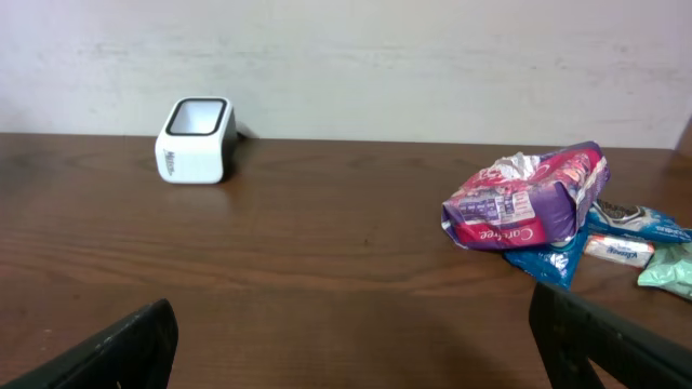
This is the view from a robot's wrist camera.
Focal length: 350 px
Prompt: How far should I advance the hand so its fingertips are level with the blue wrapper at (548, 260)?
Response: 20.0 centimeters

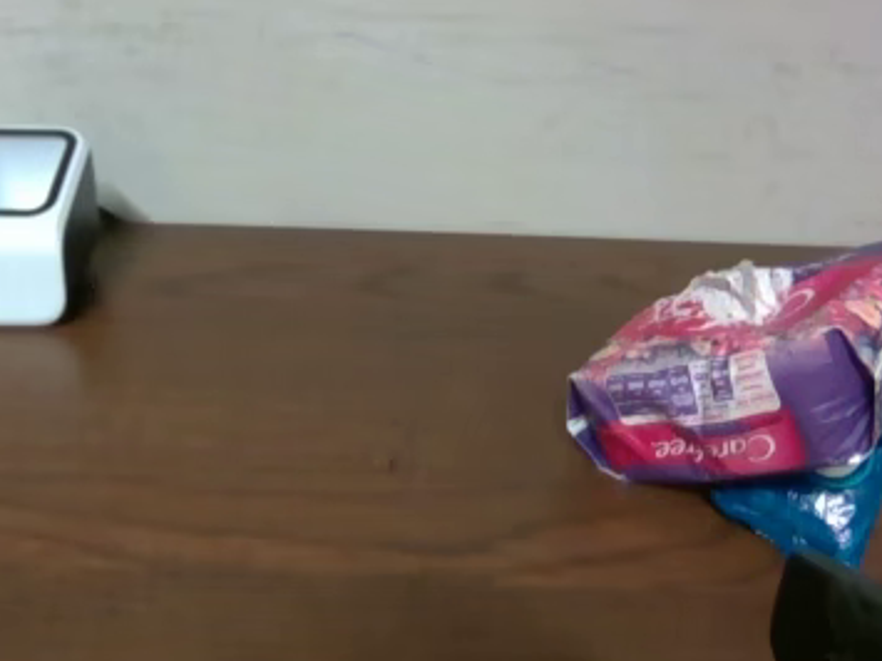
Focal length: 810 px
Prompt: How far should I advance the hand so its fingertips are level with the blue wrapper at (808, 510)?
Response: 20.0 centimeters

